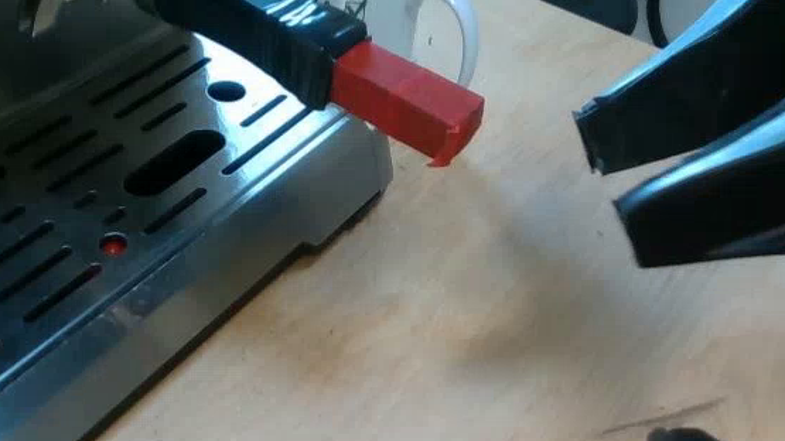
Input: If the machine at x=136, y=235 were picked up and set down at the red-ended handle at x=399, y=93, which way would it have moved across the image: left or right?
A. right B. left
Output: A
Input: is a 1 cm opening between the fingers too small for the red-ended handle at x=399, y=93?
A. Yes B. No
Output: A
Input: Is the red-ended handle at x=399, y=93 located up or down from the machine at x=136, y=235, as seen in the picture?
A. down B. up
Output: B
